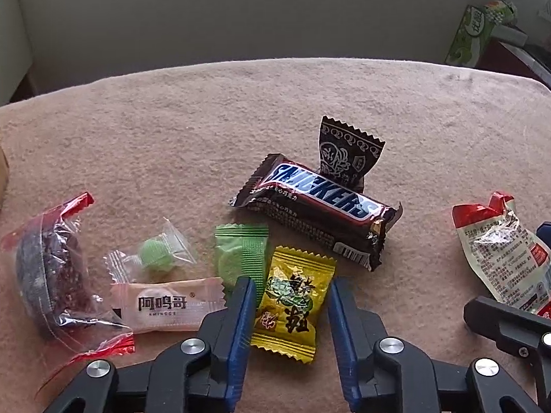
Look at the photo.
Q1. Tell me how far into the scene the pink fleece-covered table near (204, 128) sits, measured from the camera. Round it. Tell me briefly.
A1. Approximately 19 centimetres.

Q2. Give the pixel coordinates of a green sweet.
A2. (156, 256)

Q3. Is a red-and-cream snack pouch in the frame? (Y/N)
A3. Y

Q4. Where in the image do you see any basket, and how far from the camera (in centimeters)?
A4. I can't see the basket here.

